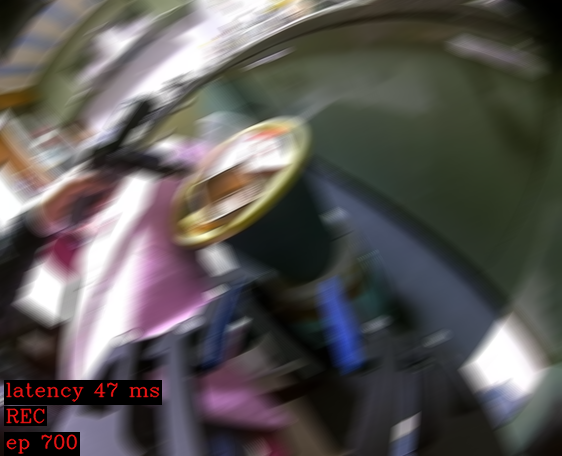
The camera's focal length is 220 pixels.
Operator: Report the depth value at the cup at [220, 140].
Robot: 254 mm
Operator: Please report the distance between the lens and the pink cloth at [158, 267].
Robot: 233 mm
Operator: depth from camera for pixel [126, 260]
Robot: 254 mm
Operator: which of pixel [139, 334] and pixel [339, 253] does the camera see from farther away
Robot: pixel [339, 253]
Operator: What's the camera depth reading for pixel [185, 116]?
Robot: 1625 mm
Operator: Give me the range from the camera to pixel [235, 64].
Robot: 812 mm
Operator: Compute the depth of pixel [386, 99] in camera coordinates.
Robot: 363 mm
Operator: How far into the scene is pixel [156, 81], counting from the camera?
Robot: 1631 mm
